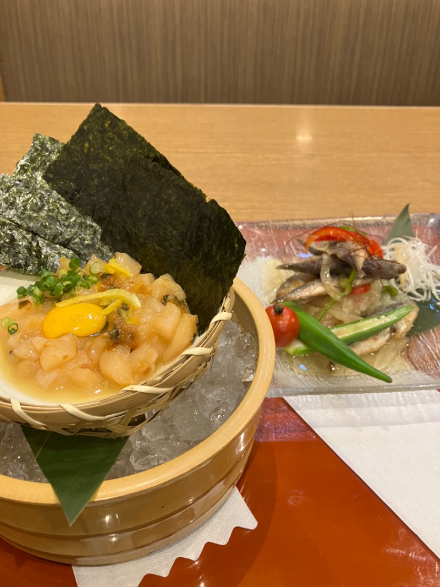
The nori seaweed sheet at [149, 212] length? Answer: approximately 9.5 centimeters
